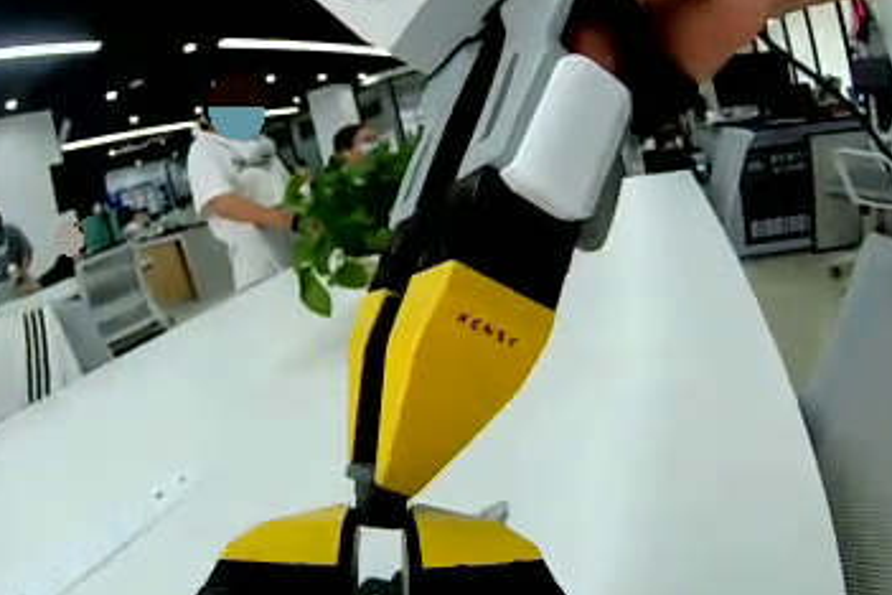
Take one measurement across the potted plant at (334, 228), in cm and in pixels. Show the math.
Physical size: about 22.6 cm
Endpoints: (312, 310), (352, 162)
Size in the image = sqrt((352 - 312)^2 + (310 - 162)^2) = 153 px
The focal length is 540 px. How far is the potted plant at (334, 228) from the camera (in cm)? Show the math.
Depth = focal length * physical size / size in the image = 540 * 22.6 / 153 = 79.8 cm
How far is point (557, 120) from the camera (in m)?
0.097
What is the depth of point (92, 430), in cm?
73.0
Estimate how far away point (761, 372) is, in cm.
42.5
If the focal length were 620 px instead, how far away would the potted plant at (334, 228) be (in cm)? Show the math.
Depth = focal length * physical size / size in the image = 620 * 22.6 / 153 = 91.6 cm
